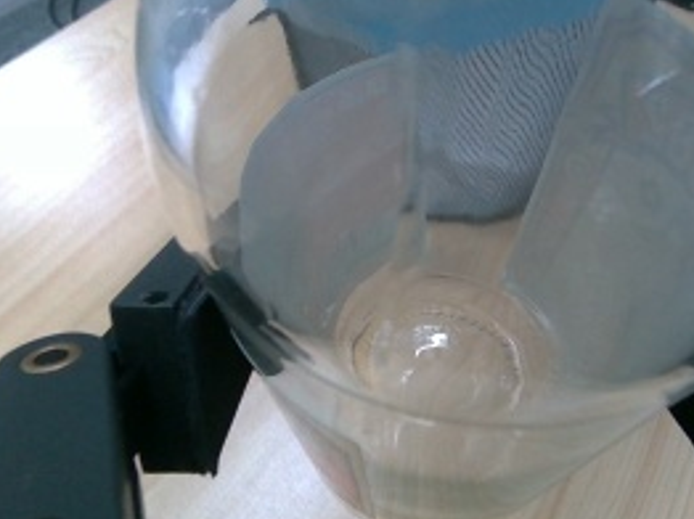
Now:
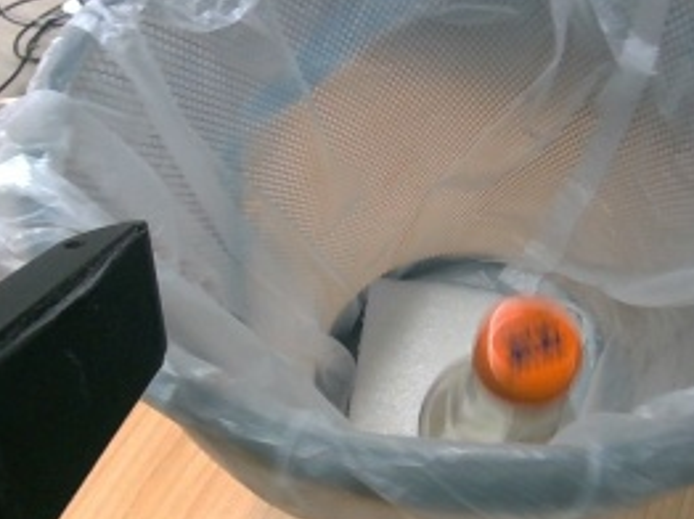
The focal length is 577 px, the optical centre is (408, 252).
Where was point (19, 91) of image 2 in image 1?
out of view
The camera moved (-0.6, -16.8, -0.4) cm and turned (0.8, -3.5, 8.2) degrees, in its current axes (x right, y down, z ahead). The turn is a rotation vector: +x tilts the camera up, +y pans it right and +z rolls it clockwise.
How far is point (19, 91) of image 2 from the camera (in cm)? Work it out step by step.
Match in image 1: out of view, so can't triangulate
Depth ≈ 167.5 cm
